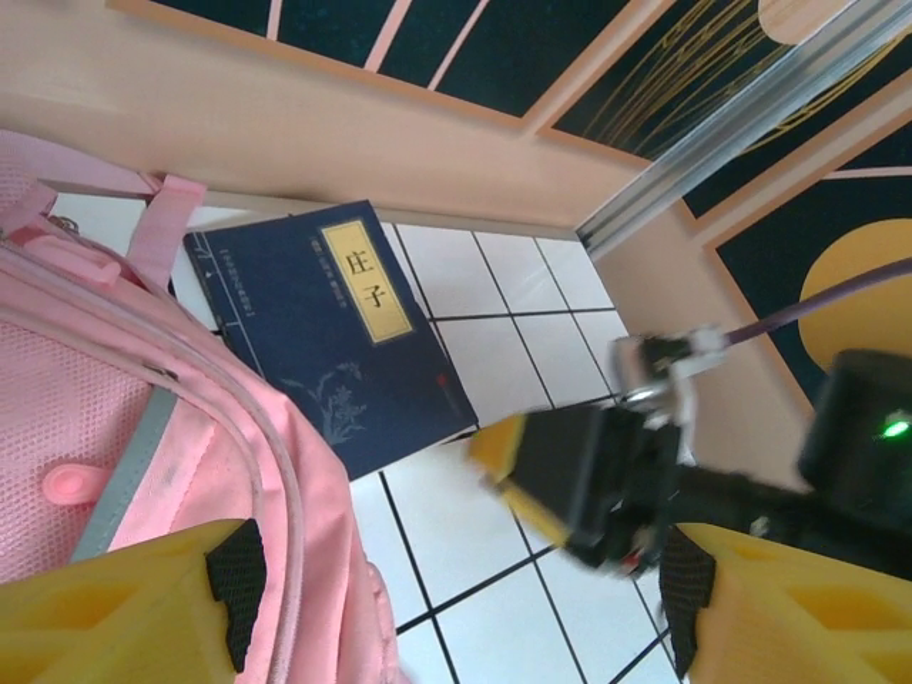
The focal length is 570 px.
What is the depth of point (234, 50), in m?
0.326
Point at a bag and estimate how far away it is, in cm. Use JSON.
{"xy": [106, 359], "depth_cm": 21.4}
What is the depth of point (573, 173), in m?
0.616
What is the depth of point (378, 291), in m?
0.397
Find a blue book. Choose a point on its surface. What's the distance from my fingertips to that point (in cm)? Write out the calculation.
Where the fingertips would meet: at (461, 550), depth ≈ 9.4 cm
Blue book: at (315, 307), depth ≈ 37.3 cm
Forward = object depth - fingertip depth = 37.3 - 9.4 = 27.9 cm
Right of the fingertips ≈ -9.3 cm
Down from the fingertips ≈ -5.9 cm
Distance = sqrt(forward^2 + right^2 + down^2) = sqrt(27.9^2 + (-9.3)^2 + (-5.9)^2) = 30.0 cm
